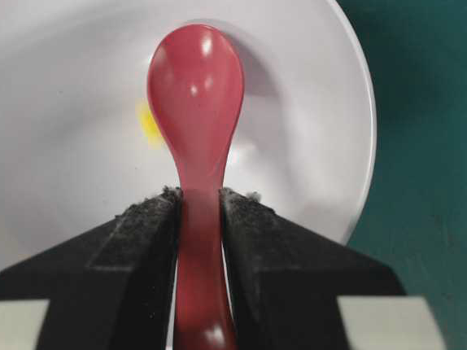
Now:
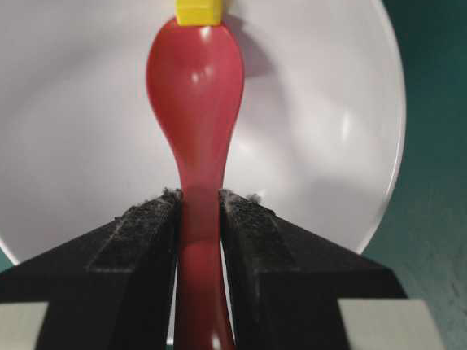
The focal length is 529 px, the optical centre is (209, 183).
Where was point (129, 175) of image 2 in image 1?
[110, 197]
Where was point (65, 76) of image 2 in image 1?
[63, 93]
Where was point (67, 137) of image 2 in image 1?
[55, 152]
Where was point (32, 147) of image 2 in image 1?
[20, 154]
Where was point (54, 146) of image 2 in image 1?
[42, 157]
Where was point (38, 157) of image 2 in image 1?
[25, 164]
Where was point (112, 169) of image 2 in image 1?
[94, 189]
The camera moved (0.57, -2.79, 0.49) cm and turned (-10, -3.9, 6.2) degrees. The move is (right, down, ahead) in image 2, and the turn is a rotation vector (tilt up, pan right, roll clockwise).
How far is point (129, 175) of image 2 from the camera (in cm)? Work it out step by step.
Match in image 1: (110, 197)
Lens distortion: small
Without the rotation = (110, 197) rotated by (10, 3.9, -6.2) degrees = (143, 113)
Disparity in y = 113 - 175 = -62 px
Pixels from centre = 113 - 183 = -70 px
Depth = (focal length × move down - pixels from centre × move ahead) / disparity = (529 × (-2.79) - (-70) × 0.49) / (-62) = (-1475.91 - (-34.3)) / (-62) = -1441.61 / (-62) = 23.3 cm
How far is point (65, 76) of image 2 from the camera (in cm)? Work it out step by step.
Match in image 1: (63, 93)
Lens distortion: small
Without the rotation = (63, 93) rotated by (10, 3.9, -6.2) degrees = (82, 12)
Disparity in y = 12 - 76 = -64 px
Pixels from centre = 12 - 183 = -171 px
Depth = (focal length × move down - pixels from centre × move ahead) / disparity = (529 × (-2.79) - (-171) × 0.49) / (-64) = (-1475.91 - (-83.79)) / (-64) = -1392.12 / (-64) = 21.8 cm
